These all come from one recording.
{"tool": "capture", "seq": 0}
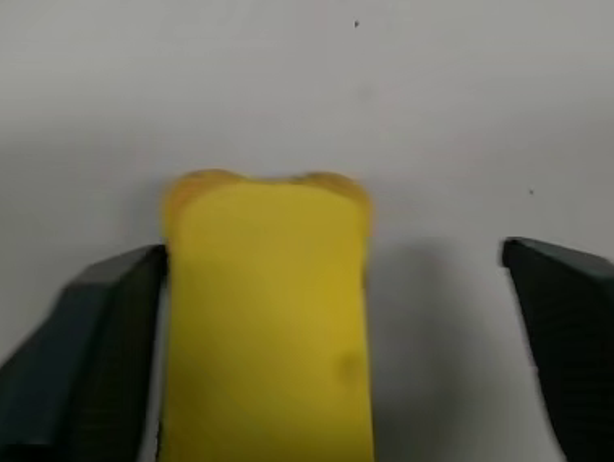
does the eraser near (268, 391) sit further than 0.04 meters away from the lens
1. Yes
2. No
1
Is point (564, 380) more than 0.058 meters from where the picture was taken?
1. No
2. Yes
2
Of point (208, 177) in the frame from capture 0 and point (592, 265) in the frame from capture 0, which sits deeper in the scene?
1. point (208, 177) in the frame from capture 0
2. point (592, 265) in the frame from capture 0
1
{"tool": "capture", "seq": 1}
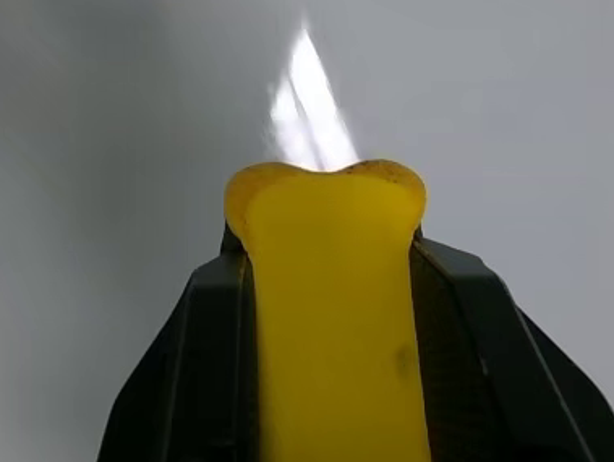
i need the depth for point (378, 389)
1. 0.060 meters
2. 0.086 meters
2
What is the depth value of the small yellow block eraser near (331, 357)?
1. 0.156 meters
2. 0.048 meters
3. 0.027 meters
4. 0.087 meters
4
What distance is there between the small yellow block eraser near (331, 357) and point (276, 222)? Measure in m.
0.021 meters.
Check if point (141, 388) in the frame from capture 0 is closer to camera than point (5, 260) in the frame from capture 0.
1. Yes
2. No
1
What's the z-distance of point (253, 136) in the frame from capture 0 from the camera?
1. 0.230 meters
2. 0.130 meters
2
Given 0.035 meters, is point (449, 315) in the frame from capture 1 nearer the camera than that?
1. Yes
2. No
2
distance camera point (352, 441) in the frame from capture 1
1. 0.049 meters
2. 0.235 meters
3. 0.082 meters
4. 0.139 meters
3
